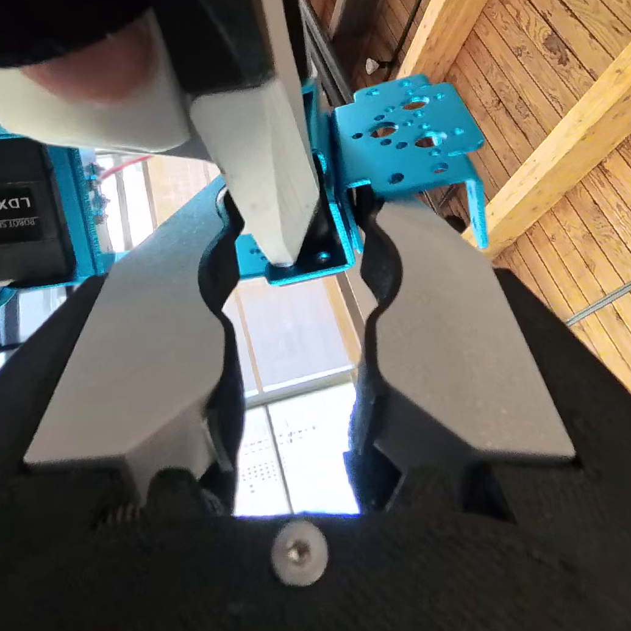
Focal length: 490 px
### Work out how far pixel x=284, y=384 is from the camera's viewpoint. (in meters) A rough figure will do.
About 3.84 meters.

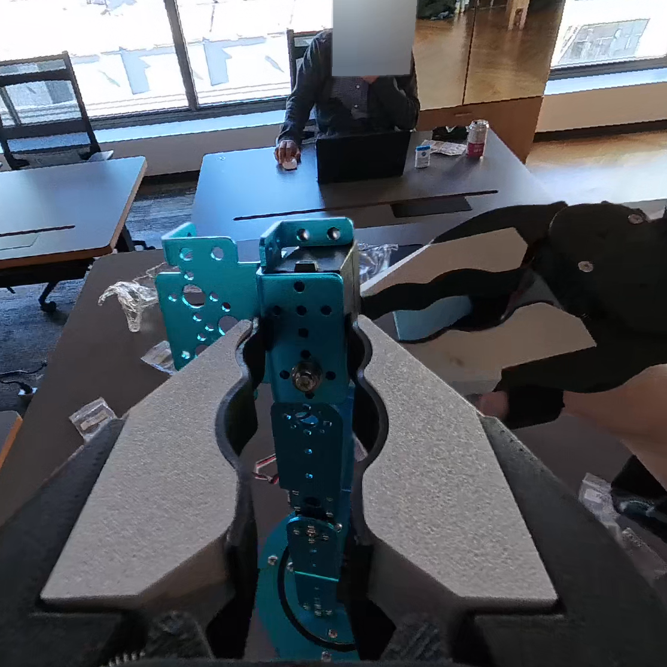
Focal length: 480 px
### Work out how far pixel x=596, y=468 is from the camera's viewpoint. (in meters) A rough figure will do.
About 0.46 meters.

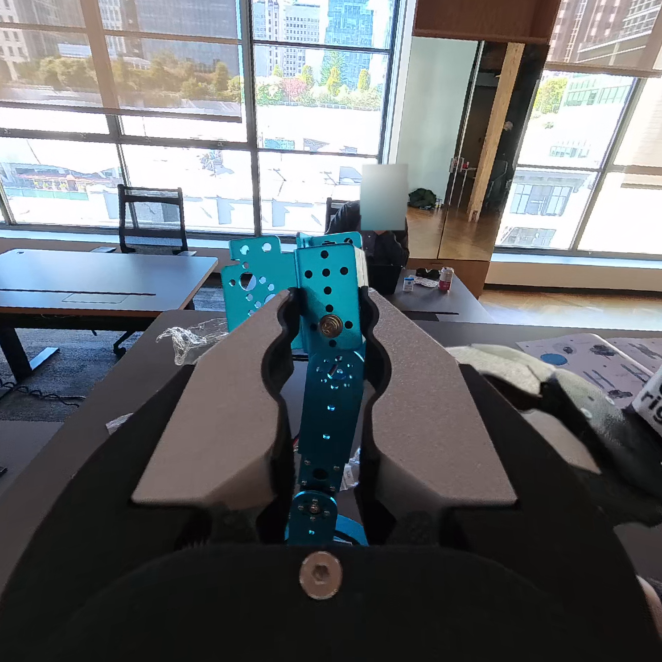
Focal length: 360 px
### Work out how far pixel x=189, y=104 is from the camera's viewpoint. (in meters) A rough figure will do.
About 3.10 meters.

